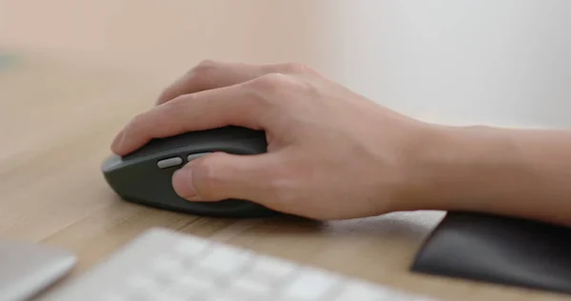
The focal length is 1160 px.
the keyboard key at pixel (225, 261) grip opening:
0.5 inches
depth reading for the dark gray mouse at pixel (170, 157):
23.0 inches
